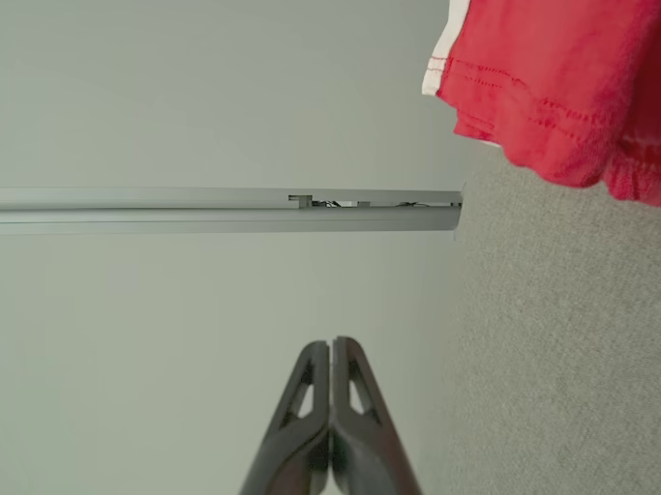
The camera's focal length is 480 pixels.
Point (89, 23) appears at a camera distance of 25 inches.
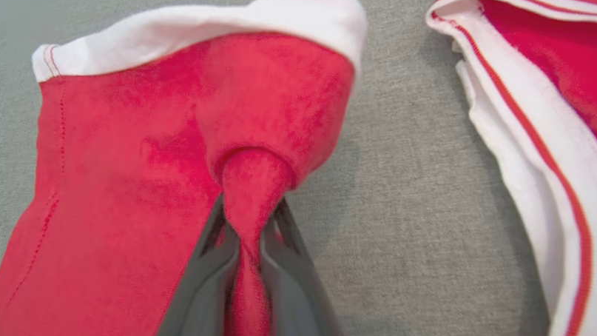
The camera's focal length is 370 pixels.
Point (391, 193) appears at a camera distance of 6 inches.
